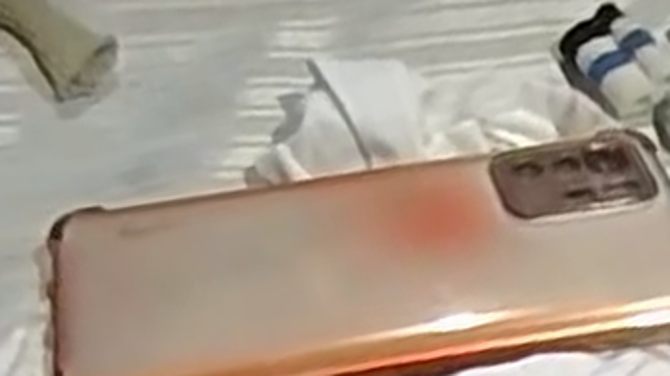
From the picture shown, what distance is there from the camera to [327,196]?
36.1 cm

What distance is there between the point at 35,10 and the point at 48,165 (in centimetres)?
5.3

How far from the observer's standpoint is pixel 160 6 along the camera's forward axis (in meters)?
0.441

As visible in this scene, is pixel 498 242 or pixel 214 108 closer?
pixel 498 242

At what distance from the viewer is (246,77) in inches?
16.67

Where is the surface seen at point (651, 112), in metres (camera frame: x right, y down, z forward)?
(0.092, -0.022, 0.394)

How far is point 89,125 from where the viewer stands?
1.352ft

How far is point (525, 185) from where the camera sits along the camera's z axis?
0.353m

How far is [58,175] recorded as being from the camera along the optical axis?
40.1 centimetres

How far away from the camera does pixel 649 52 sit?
397 mm

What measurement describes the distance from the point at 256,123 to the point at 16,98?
0.073 meters

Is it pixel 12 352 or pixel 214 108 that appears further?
pixel 214 108

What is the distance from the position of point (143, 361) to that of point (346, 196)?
7.4cm

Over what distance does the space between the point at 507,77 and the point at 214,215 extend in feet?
0.336

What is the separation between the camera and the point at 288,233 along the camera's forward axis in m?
0.352

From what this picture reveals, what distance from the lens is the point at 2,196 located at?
39.6 centimetres

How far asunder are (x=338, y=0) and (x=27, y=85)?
0.100 m

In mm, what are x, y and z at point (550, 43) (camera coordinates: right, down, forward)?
(67, -45, 428)

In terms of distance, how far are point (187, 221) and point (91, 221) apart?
2.5 cm

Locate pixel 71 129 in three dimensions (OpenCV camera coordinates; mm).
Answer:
(-78, -17, 412)
